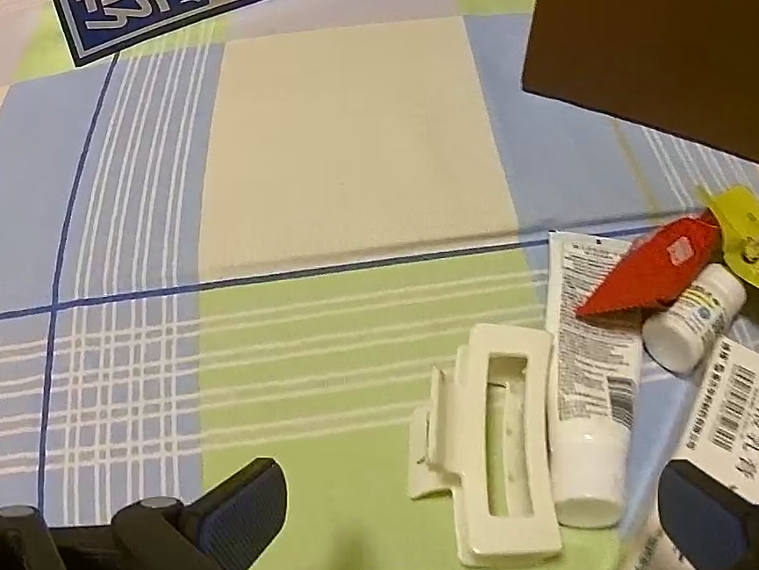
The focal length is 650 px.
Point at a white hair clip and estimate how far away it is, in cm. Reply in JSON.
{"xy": [499, 446], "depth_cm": 22.1}
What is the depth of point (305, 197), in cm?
29.8
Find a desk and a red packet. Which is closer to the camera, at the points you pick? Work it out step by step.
Desk: at (332, 139), depth ~ 31.8 cm
Red packet: at (653, 270), depth ~ 25.2 cm
Comparison: 25.2 < 31.8
Closer to the camera: red packet
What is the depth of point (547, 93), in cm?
34.5
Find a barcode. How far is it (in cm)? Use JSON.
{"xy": [731, 406], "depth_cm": 23.4}
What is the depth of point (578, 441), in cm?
22.3
